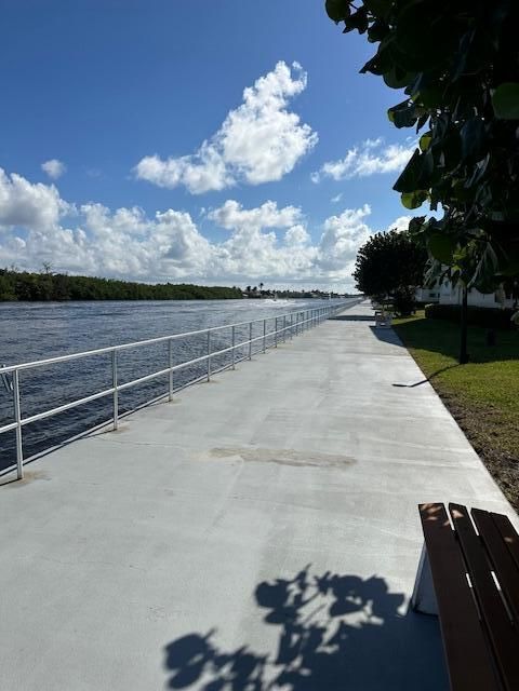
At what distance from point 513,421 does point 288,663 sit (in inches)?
215

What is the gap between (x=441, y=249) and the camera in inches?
60.3

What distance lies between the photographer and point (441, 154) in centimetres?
155

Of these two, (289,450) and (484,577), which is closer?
(484,577)

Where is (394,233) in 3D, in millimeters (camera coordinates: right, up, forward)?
(10518, 8744, 38156)

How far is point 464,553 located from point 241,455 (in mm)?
2798

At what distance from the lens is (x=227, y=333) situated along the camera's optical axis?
3428cm

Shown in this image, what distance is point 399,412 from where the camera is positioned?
21.8 feet

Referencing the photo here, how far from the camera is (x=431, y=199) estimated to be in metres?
1.98

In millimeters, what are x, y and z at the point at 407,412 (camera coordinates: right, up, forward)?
(2019, -924, 6680)

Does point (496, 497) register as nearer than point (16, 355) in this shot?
Yes

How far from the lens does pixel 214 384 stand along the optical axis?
8484 millimetres

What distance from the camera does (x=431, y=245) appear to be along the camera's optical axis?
1540 mm

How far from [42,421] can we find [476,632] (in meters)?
10.4

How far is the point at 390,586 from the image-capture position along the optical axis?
262cm

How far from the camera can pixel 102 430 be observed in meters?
5.55

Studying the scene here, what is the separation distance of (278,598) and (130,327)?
120 feet

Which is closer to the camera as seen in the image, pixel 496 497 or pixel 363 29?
pixel 363 29

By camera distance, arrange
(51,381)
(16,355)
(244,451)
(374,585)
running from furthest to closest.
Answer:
1. (16,355)
2. (51,381)
3. (244,451)
4. (374,585)

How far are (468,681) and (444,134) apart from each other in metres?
1.68

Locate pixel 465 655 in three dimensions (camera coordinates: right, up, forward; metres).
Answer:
(0.67, -1.02, 1.60)

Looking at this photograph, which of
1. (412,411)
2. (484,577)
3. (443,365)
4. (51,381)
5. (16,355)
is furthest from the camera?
(16,355)

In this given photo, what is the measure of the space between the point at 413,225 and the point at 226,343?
75.7 feet
